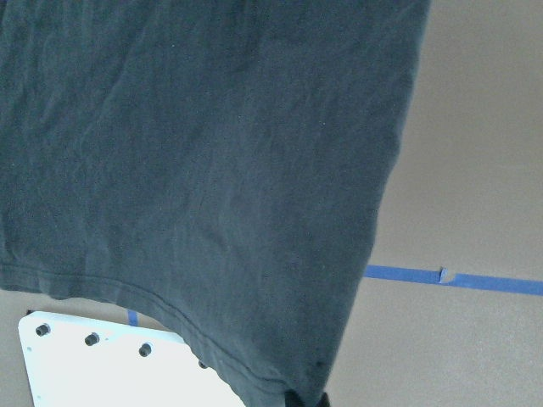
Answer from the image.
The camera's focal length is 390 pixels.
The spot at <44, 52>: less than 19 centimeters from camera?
nope
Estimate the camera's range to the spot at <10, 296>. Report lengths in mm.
414 millimeters
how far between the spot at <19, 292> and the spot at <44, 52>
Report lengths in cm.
24.4 centimeters
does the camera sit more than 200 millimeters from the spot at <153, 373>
yep
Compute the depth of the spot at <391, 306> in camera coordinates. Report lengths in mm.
288 millimeters
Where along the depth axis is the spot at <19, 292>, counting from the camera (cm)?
40.8 centimeters
